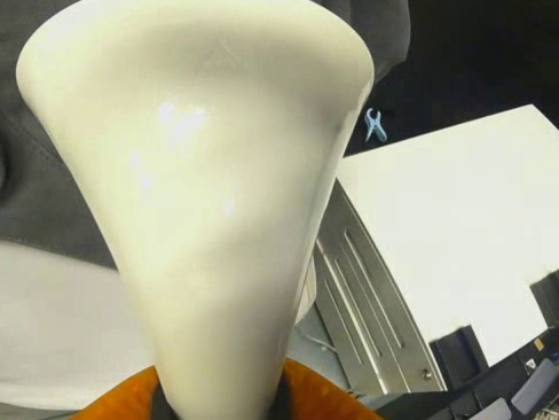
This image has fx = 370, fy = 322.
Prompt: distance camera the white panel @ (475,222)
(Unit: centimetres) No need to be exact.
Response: About 53cm.

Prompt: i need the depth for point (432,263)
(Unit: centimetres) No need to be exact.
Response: It's roughly 51cm from the lens.

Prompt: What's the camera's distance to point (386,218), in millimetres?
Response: Estimated at 572mm.

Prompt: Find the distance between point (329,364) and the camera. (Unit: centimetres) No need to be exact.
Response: The camera is 115cm from point (329,364).

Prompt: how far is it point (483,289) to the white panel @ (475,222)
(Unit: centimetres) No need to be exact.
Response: About 13cm.

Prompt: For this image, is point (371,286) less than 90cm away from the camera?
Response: yep

